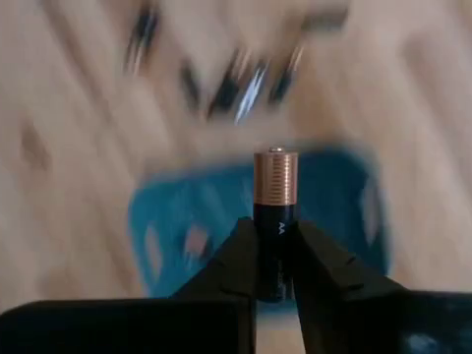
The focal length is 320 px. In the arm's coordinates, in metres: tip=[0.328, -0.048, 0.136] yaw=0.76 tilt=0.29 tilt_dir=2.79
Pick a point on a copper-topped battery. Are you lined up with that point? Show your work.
Copper-topped battery: pixel (274, 190)
Going straight down, the gripper lands at: (274, 232)
Offset right in the image: about 0.000 m
Offset up in the image: about 0.016 m
Image right, in the arm's axes = (cos(yaw), sin(yaw)) = (cos(0.76), sin(0.76)) = (0.725, 0.689)
Image up, in the arm's axes = (-sin(yaw), cos(yaw)) = (-0.689, 0.725)
Move = offset right * image right + offset up * image up = 0.000 * (0.725, 0.689) + 0.016 * (-0.689, 0.725) = (-0.011, 0.012) m
Goal = tip + move = (0.328, -0.048) + (-0.011, 0.012) = (0.317, -0.036) m
Length of the move = sqrt((-0.011)^2 + 0.012^2) = 0.016 m
Lined up (within 0.02 m)? 0.016 < 0.02, so yes
